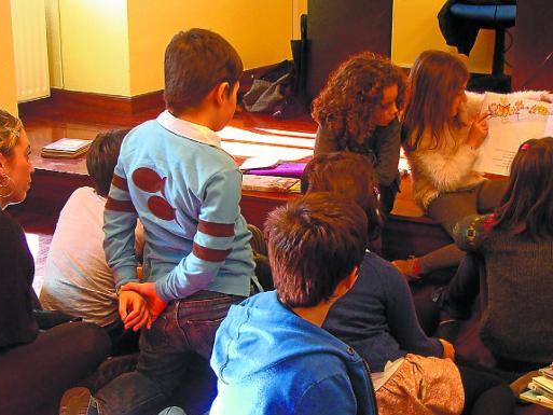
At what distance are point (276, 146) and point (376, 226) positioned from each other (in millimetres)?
2229

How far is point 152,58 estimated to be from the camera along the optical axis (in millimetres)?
4875

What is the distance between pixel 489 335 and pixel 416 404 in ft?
1.71

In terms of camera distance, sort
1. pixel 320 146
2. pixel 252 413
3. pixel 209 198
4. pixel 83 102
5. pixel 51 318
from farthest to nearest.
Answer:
pixel 83 102 → pixel 320 146 → pixel 51 318 → pixel 209 198 → pixel 252 413

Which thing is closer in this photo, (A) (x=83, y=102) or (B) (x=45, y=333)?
(B) (x=45, y=333)

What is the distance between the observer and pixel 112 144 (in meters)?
2.19

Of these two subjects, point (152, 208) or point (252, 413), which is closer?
point (252, 413)

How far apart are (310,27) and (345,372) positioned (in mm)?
3857

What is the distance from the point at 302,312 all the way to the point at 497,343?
3.27 ft

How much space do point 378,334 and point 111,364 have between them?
768mm

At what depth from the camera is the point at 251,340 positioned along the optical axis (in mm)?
1297

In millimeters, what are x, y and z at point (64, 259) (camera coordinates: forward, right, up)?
(2203, -539, -131)

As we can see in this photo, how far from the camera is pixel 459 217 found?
2.85 meters

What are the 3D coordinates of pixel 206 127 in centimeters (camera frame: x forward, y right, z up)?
(184, -15, 17)

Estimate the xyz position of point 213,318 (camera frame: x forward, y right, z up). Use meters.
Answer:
(1.89, -0.14, -0.24)

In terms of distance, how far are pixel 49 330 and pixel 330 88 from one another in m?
1.21

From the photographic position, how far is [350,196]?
1.93 metres

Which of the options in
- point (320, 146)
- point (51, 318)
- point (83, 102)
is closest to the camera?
point (51, 318)

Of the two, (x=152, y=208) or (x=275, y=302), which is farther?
(x=152, y=208)

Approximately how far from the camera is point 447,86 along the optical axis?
2.83m

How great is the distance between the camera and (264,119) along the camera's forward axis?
191 inches

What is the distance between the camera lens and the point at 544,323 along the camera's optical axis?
2.10 metres

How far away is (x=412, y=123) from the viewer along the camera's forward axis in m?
2.92
